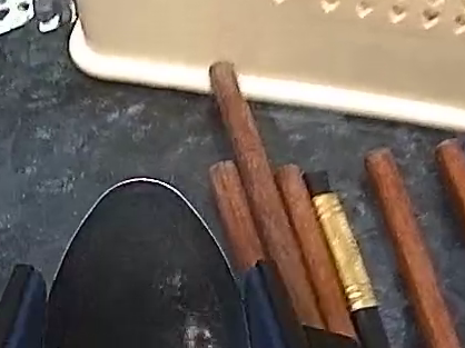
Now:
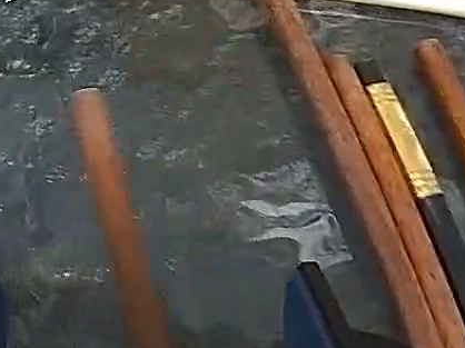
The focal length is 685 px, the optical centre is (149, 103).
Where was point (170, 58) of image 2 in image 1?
[127, 159]
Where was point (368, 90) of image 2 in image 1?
[315, 201]
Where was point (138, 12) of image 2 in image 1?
[100, 111]
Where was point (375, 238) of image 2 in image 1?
out of view
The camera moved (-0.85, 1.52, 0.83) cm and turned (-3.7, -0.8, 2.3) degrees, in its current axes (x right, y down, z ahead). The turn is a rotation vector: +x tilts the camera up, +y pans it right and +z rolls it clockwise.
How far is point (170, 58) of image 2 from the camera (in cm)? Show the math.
Same point in image 1: (127, 159)
Lens distortion: small
Corrected for the turn = (127, 159) rotated by (3.7, 0.8, -2.3) degrees = (138, 115)
Shift in y = 115 - 58 = 57 px
Pixels from centre = 115 - 103 = 12 px
Depth = (focal length * move down - pixels from centre * move ahead) / shift = (685 * 1.52 - 12 * 0.83) / 57 = (1041.2 - 9.96) / 57 = 1031.24 / 57 = 18.1 cm
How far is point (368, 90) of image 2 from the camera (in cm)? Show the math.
Same point in image 1: (315, 201)
Lens distortion: too large to triangulate
Estimated depth ≈ 15.9 cm
